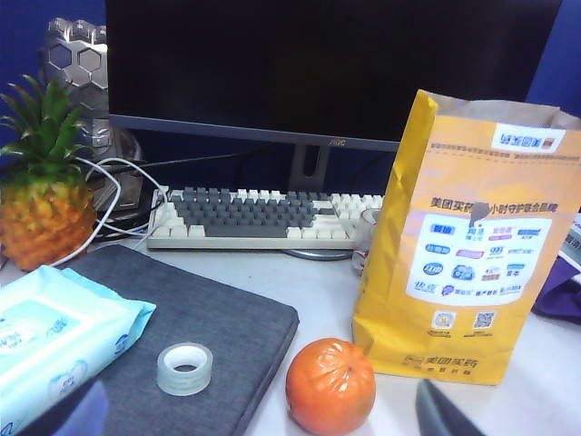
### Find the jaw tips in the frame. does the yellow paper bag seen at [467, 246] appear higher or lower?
higher

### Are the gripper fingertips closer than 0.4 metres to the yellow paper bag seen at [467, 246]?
yes

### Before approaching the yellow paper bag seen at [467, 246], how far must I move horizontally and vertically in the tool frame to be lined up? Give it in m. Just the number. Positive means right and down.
(0.15, 0.11)

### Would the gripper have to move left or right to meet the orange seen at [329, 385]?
right

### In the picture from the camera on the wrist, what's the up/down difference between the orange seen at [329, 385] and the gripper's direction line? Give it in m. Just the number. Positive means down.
0.19

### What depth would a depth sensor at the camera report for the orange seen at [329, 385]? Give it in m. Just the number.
0.33

